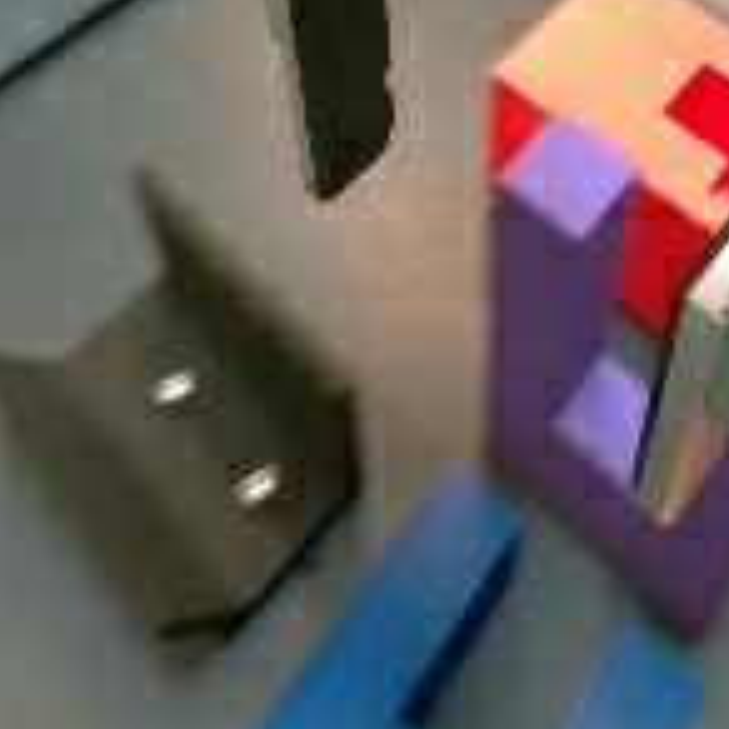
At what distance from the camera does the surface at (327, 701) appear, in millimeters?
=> 229 millimeters.
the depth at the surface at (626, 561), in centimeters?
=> 26.9 centimeters.
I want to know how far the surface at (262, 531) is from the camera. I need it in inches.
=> 11.3 inches.
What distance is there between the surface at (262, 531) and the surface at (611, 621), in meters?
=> 0.128 meters.
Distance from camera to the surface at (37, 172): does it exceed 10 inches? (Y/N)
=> Y.
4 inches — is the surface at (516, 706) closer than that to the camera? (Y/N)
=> N.
